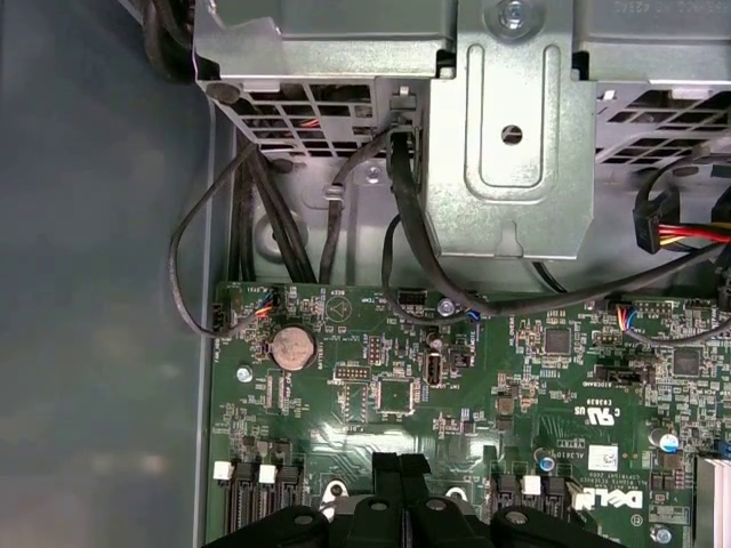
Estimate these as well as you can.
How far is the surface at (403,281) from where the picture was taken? 222 millimeters.
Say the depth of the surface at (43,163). 112 millimeters.
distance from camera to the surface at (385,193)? Around 228 millimeters.
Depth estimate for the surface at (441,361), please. Looks like 198 millimeters.
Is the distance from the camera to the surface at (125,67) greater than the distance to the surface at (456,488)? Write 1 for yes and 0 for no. 0
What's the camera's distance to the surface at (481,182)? Estimated at 130 millimeters.
